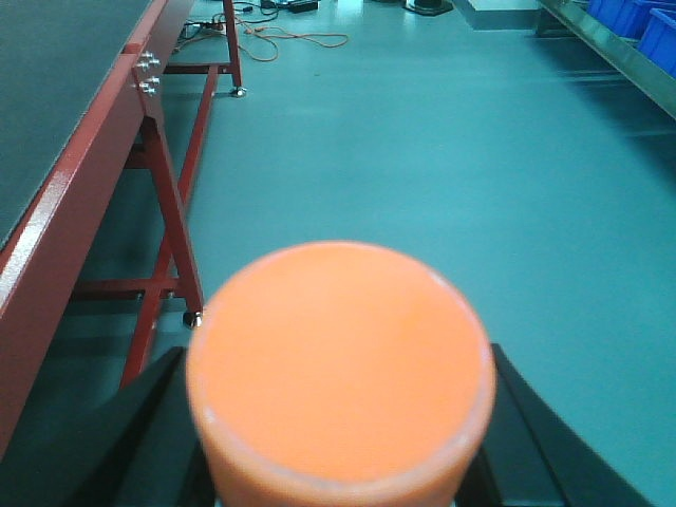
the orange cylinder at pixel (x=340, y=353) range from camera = 0.088 meters
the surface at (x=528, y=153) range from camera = 2.039 meters
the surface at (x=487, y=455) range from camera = 0.082 meters
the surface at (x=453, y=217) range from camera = 1.764 meters
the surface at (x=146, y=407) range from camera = 0.096 meters
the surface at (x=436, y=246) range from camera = 1.659 meters
